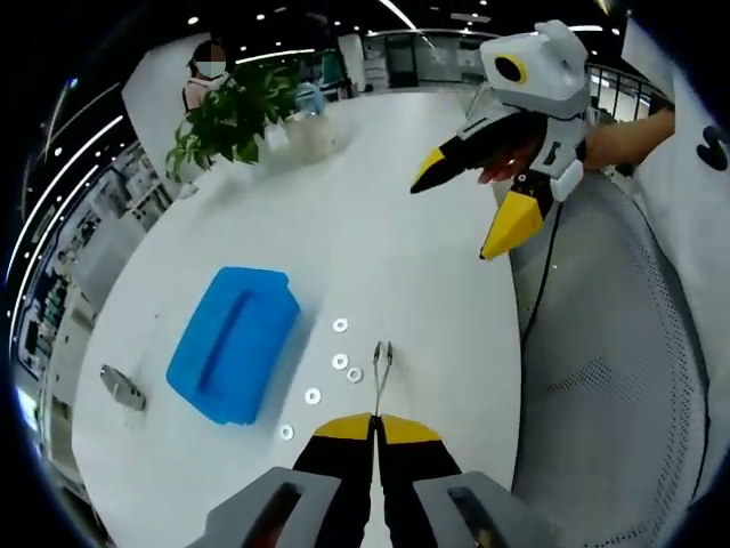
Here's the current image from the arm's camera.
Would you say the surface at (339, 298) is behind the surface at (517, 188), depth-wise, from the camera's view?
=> Yes
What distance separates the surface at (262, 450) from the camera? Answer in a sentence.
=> The depth is 19 centimetres.
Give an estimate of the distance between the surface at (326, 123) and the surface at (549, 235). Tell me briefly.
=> Around 58 centimetres.
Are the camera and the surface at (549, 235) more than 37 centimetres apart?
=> No
